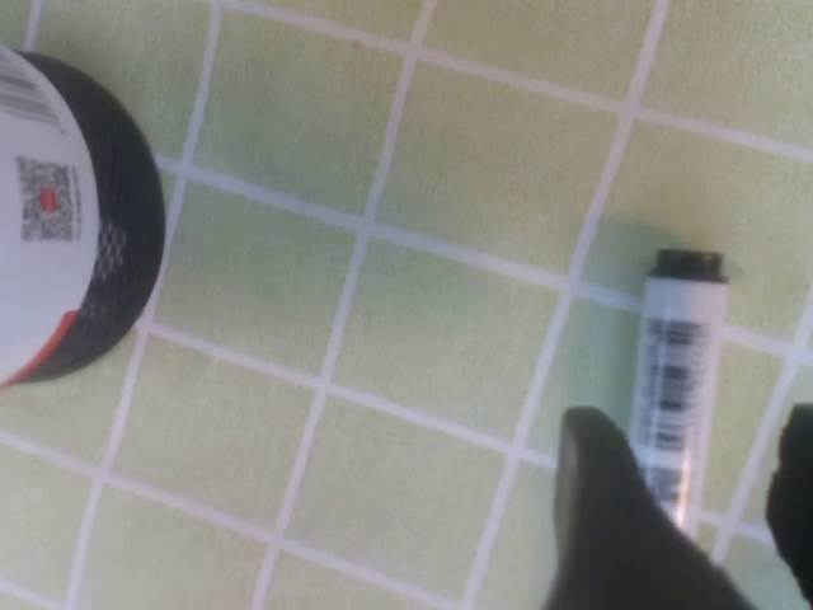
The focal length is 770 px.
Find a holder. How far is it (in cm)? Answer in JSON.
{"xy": [64, 216], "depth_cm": 14.9}
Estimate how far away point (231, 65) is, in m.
0.188
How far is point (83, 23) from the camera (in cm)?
19.5
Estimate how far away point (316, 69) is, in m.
0.184
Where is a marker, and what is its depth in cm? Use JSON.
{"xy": [680, 383], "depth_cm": 16.8}
